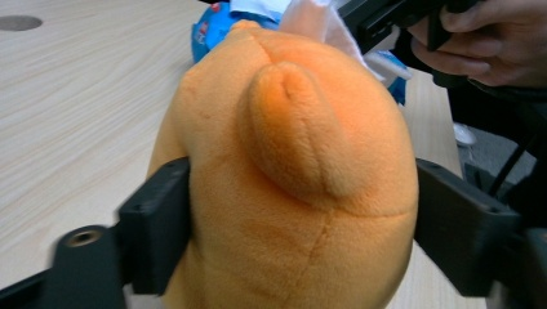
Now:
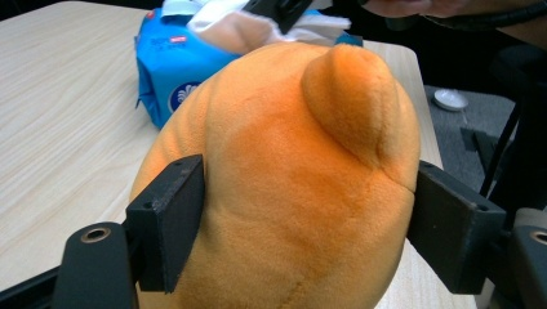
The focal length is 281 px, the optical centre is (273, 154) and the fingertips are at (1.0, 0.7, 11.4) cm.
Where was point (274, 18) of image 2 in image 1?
[355, 33]
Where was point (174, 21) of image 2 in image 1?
[240, 16]
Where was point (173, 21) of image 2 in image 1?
[239, 16]
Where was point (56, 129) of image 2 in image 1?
[110, 97]
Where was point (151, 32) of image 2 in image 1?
[219, 24]
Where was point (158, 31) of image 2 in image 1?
[225, 23]
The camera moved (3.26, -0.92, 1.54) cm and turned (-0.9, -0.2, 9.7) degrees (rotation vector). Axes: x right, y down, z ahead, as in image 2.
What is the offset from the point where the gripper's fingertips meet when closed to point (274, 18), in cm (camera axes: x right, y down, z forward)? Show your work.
Same point in image 1: (355, 33)
Lens distortion: small
Corrected for the turn = (355, 33) rotated by (0.9, 0.2, -9.7) degrees = (335, 15)
Disparity in x = 335 - 274 = 61 px
Pixels from centre = 335 - 273 = 62 px
Depth = (focal length · move right - pixels from centre · move ahead) / disparity = (281 · 3.26 - 62 · 1.54) / 61 = (916.06 - 95.48) / 61 = 820.58 / 61 = 13.5 cm
Right of the camera = (x - centre x) · depth / focal length = (274 - 273) · 13.5 / 281 = 0.0 cm
Down from the camera = (y - centre y) · depth / focal length = (18 - 154) · 13.5 / 281 = -6.5 cm
From the fingertips = (right, down, depth) - fingertips = (0.0, -6.5, 13.5) - (1.0, 0.7, 11.4) = (-1.0, -7.2, 2.1) cm
Between the fingers? no
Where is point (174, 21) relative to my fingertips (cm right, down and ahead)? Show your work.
Same point in image 1: (240, 16)
Lens distortion: small
Corrected for the turn = (240, 16) rotated by (0.9, 0.2, -9.7) degrees = (217, 18)
Disparity in x = 217 - 174 = 43 px
Pixels from centre = 217 - 273 = -56 px
Depth = (focal length · move right - pixels from centre · move ahead) / disparity = (281 · 3.26 - (-56) · 1.54) / 43 = (916.06 - (-86.24)) / 43 = 1002.3 / 43 = 23.3 cm
Right of the camera ≈ -8.3 cm
Down from the camera ≈ -11.2 cm
From the fingertips = (right, down, depth) - fingertips = (-8.3, -11.2, 23.3) - (1.0, 0.7, 11.4) = (-9.3, -11.9, 11.9) cm
Between the fingers? no
